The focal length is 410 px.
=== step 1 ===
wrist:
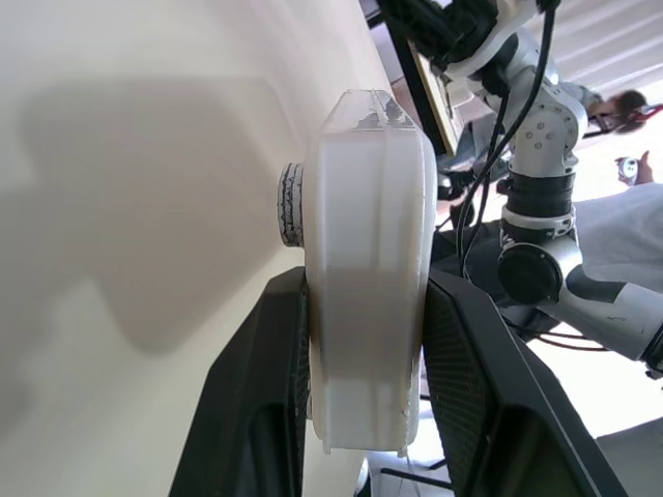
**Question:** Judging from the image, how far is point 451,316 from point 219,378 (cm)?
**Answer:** 4.2

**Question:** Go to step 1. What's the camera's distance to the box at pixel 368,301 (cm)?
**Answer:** 8.5

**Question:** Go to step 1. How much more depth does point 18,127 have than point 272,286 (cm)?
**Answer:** 2.7

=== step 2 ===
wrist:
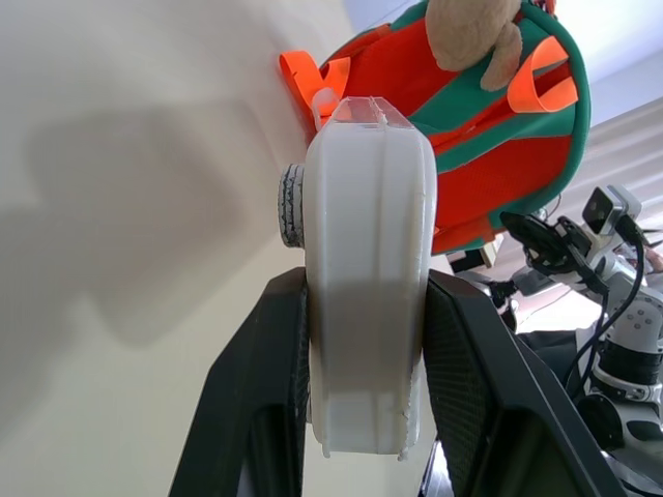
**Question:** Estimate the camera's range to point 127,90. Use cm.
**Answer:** 17.6

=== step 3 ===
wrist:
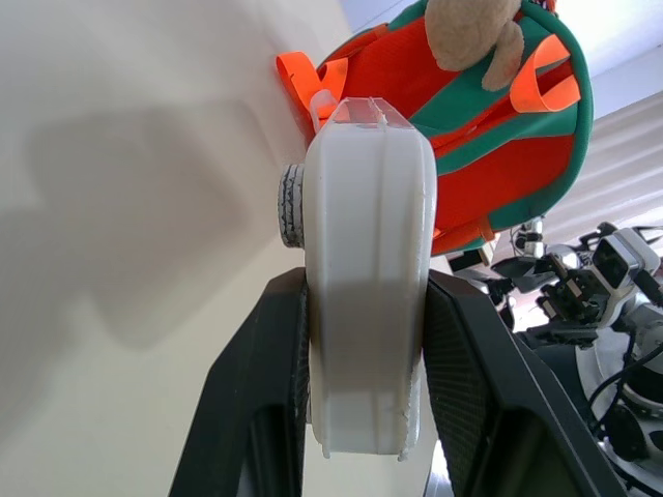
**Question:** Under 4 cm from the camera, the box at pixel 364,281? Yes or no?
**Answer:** no

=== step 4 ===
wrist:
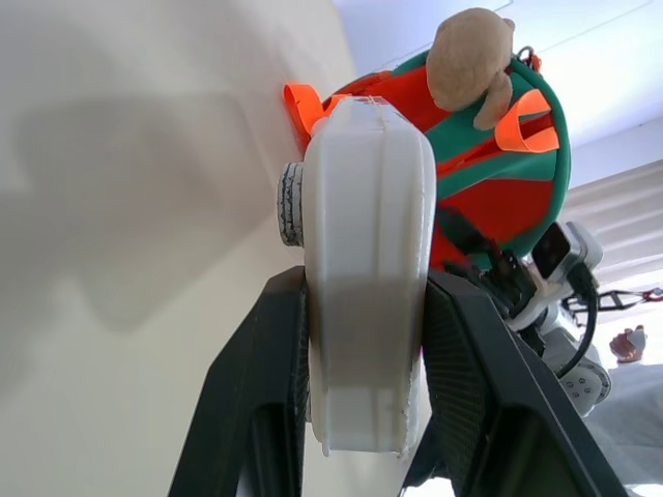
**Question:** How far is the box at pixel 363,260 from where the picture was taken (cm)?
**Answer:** 8.4

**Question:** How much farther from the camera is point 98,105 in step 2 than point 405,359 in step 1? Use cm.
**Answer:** 7.2

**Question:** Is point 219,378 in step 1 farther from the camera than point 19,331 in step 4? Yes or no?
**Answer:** no

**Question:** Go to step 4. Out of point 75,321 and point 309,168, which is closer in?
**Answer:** point 309,168

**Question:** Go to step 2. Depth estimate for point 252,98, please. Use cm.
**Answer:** 26.4

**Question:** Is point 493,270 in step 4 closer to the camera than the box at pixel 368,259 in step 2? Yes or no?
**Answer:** no

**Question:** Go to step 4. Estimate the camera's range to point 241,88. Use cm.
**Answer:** 25.2

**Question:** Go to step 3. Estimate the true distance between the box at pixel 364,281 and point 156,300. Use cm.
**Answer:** 10.3

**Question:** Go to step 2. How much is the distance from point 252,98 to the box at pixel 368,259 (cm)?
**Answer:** 21.5

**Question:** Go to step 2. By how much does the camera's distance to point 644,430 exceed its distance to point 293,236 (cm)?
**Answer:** 32.6

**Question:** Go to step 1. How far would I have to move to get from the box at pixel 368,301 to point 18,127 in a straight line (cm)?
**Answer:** 10.8

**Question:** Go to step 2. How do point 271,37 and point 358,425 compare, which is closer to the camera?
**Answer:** point 358,425

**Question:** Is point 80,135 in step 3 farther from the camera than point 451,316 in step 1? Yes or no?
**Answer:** yes

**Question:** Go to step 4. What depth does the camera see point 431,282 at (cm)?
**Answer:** 8.8

